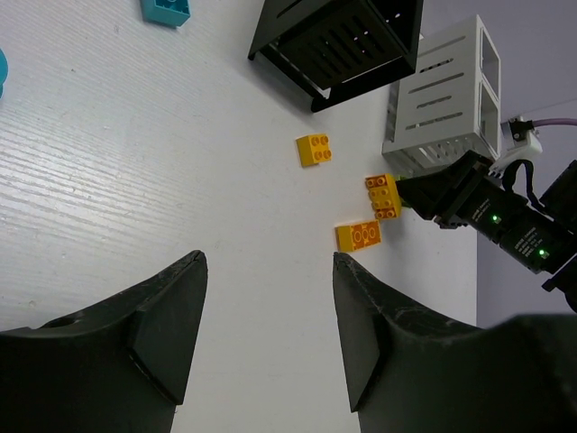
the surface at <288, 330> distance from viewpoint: 14.6 inches
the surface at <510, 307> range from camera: 29.0 inches
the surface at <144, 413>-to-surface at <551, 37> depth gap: 21.6 inches
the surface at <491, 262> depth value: 30.8 inches
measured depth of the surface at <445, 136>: 18.1 inches
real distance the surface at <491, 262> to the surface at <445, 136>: 18.0 inches
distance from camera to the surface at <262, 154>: 14.4 inches
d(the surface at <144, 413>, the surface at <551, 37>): 33.1 inches
